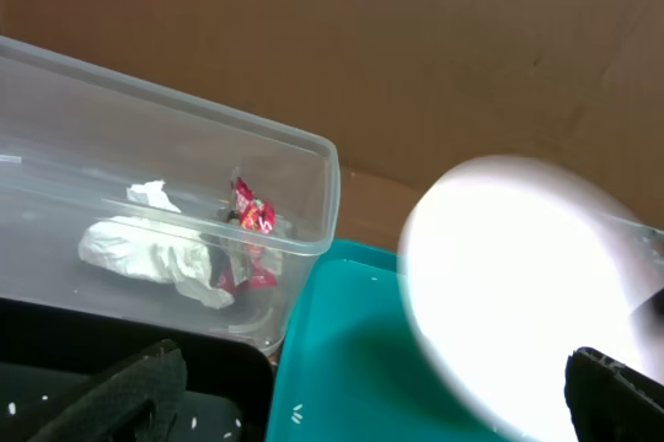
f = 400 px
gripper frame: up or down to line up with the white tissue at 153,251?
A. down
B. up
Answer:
A.
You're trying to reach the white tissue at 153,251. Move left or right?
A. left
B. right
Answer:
A.
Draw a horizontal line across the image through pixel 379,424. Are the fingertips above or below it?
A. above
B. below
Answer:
A.
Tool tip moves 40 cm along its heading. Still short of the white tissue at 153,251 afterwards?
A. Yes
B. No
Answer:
B.
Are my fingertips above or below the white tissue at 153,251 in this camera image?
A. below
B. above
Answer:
A.
